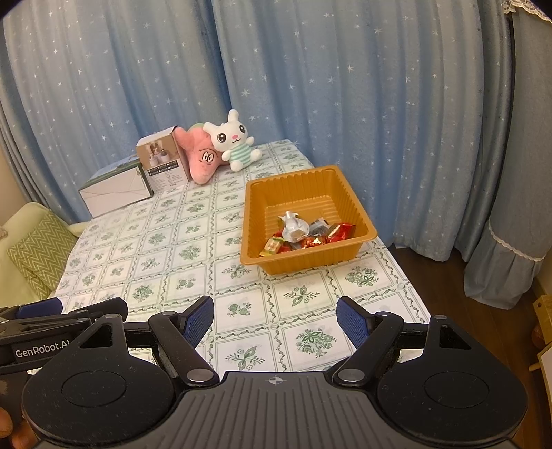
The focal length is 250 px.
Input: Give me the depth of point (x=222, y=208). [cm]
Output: 66.0
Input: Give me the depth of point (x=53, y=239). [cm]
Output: 109.5
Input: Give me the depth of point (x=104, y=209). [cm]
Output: 79.9
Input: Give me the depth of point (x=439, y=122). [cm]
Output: 88.4
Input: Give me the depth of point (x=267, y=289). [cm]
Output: 43.4
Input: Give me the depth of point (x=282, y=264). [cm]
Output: 42.2
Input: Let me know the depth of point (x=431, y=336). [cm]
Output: 6.8
